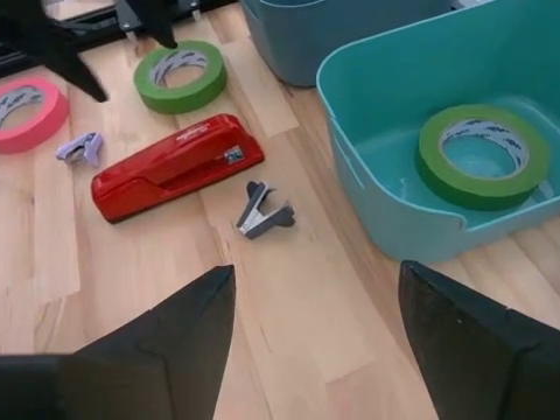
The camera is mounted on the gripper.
[request] Using camera axes x right, y up, z backward, what displacement in inches would take the gripper's fingertips to the stapler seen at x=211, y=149?
[reply] -3.4, 3.2, -10.9
[request] In inches, what are the coordinates of the green tape roll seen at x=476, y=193 in a camera-aligned frame (x right, y up, z backward) whose origin is the gripper's fingertip point?
[reply] 6.5, 1.4, -9.3
